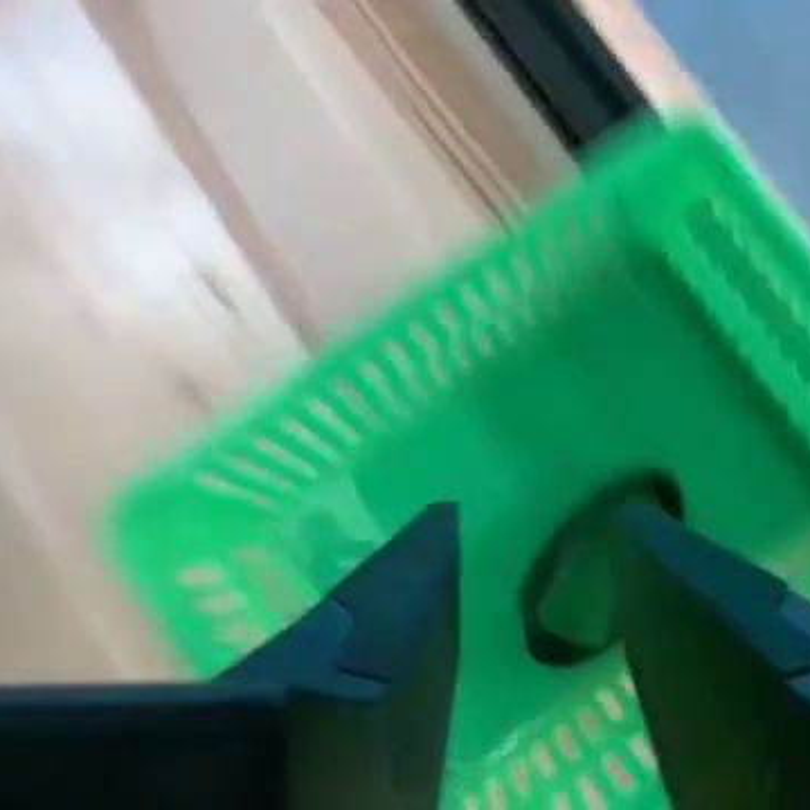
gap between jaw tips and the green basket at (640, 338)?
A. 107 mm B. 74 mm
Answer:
A
